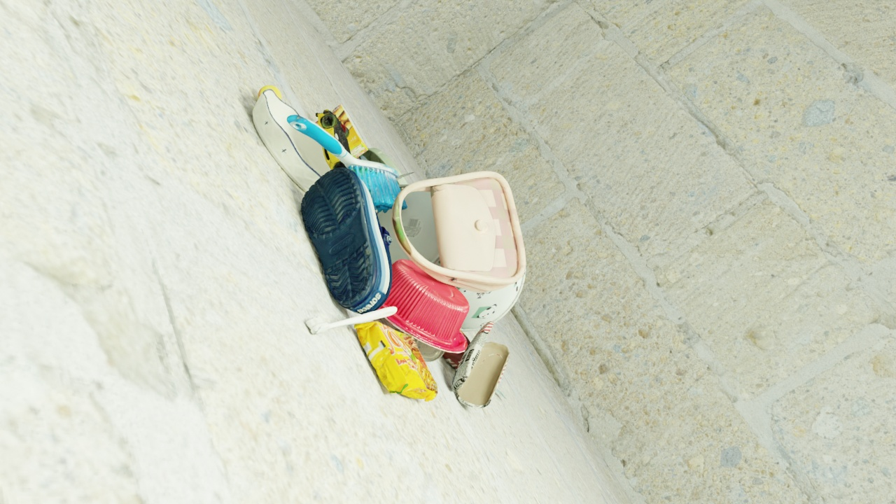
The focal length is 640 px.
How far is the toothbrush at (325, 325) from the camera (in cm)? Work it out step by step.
Edge pixels: (306, 327), (396, 307)
Real size across the view: about 10.8 cm
Size in the image = sqrt((396 - 306)^2 + (327 - 307)^2) = 92 px
Depth = focal length * real size / size in the image = 640 * 10.8 / 92 = 75.1 cm
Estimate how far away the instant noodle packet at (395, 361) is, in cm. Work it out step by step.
Edge pixels: (377, 321), (418, 399)
Real size across the view: about 11.3 cm
Size in the image = sqrt((418 - 377)^2 + (399 - 321)^2) = 88 px
Depth = focal length * real size / size in the image = 640 * 11.3 / 88 = 82.2 cm
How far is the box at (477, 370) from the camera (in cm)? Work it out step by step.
Edge pixels: (493, 323), (459, 402)
Real size across the view: about 14.8 cm
Size in the image = sqrt((493 - 459)^2 + (402 - 323)^2) = 86 px
Depth = focal length * real size / size in the image = 640 * 14.8 / 86 = 110.1 cm
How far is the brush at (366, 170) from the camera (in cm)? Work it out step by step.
Edge pixels: (296, 114), (391, 208)
Real size across the view: about 20.8 cm
Size in the image = sqrt((391 - 296)^2 + (208 - 114)^2) = 134 px
Depth = focal length * real size / size in the image = 640 * 20.8 / 134 = 99.3 cm
